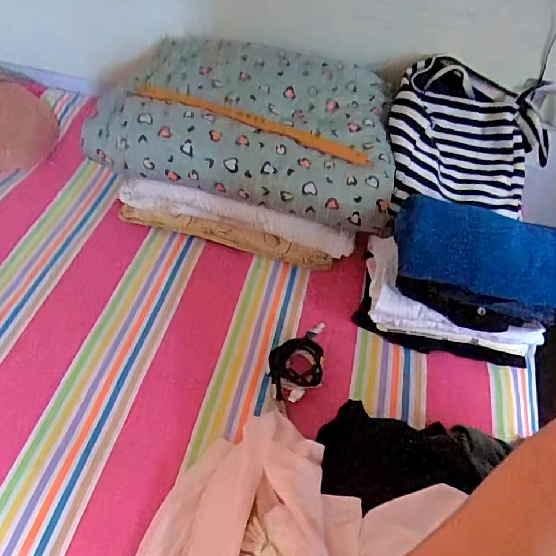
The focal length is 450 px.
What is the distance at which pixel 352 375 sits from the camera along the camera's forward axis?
795 millimetres

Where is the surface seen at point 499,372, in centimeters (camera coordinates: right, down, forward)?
(36.6, 15.6, 74.5)

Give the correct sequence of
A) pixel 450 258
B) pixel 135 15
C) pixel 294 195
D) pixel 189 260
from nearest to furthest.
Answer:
pixel 450 258
pixel 294 195
pixel 189 260
pixel 135 15

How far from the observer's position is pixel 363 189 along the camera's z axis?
0.751 meters

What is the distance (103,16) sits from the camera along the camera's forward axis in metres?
1.048

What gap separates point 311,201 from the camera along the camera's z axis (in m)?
0.747

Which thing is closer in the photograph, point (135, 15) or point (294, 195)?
point (294, 195)

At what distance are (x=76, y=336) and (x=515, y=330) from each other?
892 millimetres

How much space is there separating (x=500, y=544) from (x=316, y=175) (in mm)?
568

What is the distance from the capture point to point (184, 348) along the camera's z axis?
907 mm

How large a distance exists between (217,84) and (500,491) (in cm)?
72.5

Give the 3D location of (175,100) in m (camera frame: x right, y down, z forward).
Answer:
(-0.170, -0.295, 0.749)

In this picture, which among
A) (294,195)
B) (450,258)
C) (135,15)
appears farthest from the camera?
(135,15)

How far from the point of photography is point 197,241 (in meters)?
0.864

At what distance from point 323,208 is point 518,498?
1.736 ft

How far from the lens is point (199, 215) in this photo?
82.3 cm

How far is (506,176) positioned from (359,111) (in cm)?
33.1

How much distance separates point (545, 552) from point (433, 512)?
0.203 metres

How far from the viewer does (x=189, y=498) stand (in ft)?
1.882

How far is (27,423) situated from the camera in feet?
3.425

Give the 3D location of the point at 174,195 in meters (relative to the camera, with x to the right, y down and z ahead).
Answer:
(-0.182, -0.145, 0.794)

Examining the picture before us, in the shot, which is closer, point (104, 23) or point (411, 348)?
point (411, 348)

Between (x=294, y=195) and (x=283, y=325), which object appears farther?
(x=283, y=325)
